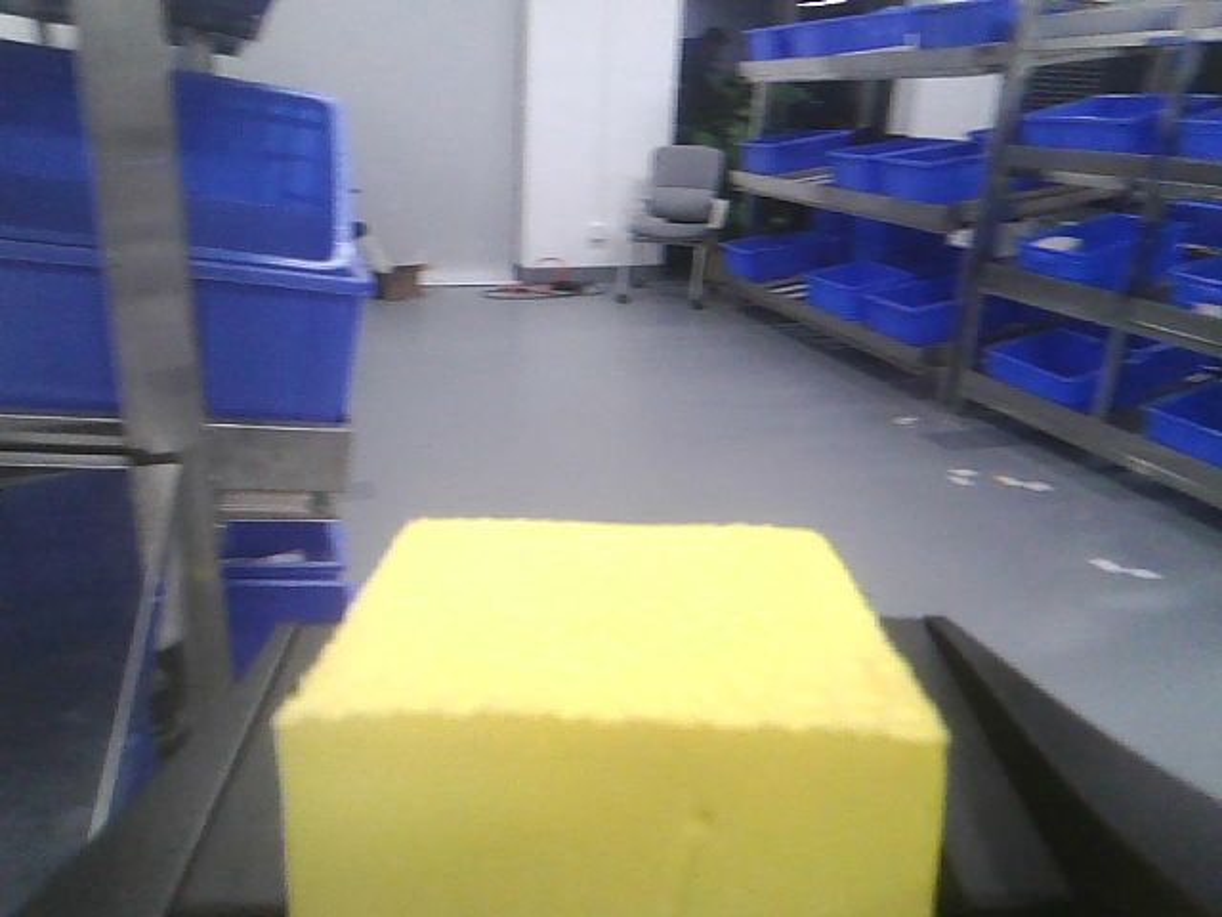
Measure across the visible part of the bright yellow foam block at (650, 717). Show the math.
Actual span ≈ 5.1 cm
Endpoints: (275, 717), (940, 717)
Span in pixels = 940 - 275 = 665 px
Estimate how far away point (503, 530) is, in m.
0.103
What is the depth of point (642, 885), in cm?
7.3
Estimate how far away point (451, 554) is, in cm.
9.7
